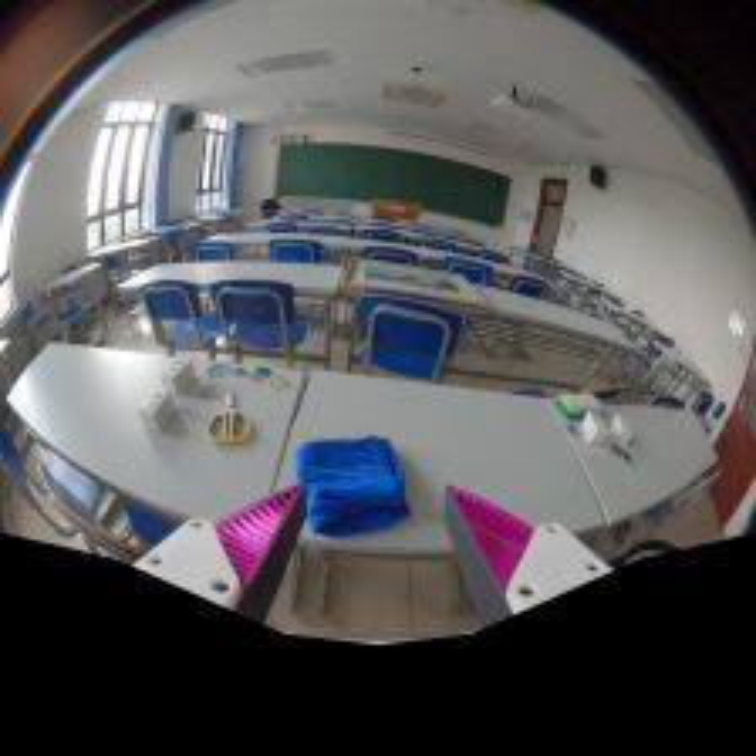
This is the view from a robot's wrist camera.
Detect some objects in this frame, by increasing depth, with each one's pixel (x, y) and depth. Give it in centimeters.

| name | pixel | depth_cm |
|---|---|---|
| blue towel | [349, 484] | 38.5 |
| white box | [156, 410] | 42.5 |
| yellow scissors | [227, 426] | 47.3 |
| white box | [180, 372] | 52.9 |
| blue chair | [413, 339] | 111.6 |
| blue chair | [251, 312] | 115.3 |
| blue chair | [177, 318] | 115.4 |
| framed picture | [362, 275] | 129.3 |
| blue chair | [207, 251] | 171.4 |
| blue chair | [383, 254] | 180.7 |
| blue chair | [285, 251] | 189.1 |
| blue chair | [474, 271] | 196.5 |
| blue chair | [534, 288] | 203.0 |
| orange wooden podium | [383, 207] | 511.4 |
| green chalkboard | [433, 183] | 579.9 |

